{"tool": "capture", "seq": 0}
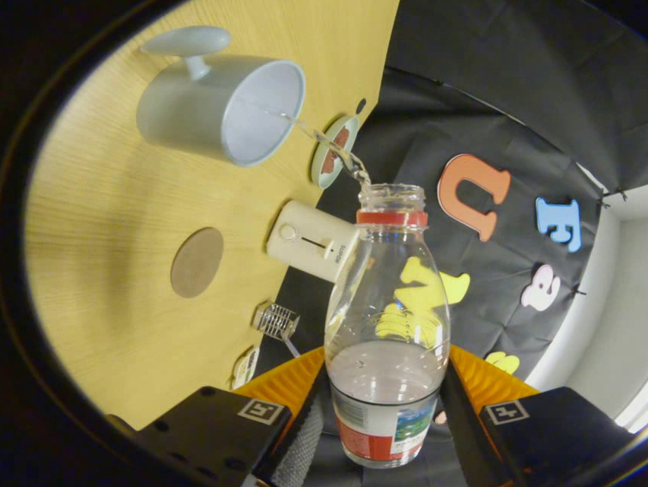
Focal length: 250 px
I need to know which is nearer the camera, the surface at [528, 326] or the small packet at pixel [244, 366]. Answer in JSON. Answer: {"result": "small packet at pixel [244, 366]"}
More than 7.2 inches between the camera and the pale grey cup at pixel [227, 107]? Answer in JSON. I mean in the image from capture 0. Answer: {"result": false}
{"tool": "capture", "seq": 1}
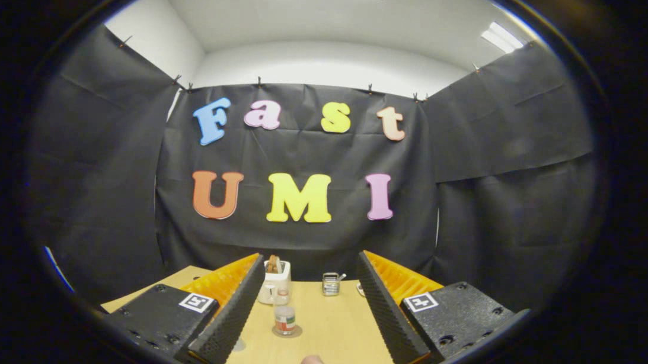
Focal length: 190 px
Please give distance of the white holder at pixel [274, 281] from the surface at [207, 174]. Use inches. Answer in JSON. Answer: {"result_in": 31.8}
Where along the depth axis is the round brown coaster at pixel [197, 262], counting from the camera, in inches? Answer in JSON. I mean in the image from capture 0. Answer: {"result_in": 11.6}
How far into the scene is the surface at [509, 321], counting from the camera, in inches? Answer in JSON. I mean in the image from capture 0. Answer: {"result_in": 33.1}
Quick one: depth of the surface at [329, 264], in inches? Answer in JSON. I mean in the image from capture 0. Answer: {"result_in": 18.7}
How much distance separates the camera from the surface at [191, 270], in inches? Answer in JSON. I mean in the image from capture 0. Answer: {"result_in": 11.2}
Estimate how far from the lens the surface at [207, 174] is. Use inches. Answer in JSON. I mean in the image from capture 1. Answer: {"result_in": 40.1}
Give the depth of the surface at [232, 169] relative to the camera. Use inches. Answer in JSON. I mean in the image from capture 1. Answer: {"result_in": 41.2}
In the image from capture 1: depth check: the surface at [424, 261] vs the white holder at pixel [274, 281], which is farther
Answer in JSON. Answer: {"result": "surface at [424, 261]"}
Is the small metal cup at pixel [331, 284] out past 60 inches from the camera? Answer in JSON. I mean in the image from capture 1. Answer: {"result": false}
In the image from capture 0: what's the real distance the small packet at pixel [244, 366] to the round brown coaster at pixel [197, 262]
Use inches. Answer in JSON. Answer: {"result_in": 18.6}
